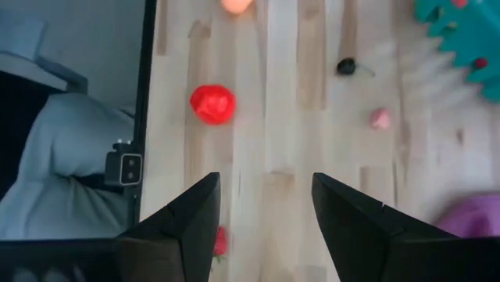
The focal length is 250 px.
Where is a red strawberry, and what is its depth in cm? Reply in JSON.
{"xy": [223, 247], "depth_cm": 35.7}
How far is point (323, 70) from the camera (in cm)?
36.9
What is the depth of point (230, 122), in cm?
38.0
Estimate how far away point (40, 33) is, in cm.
54.8
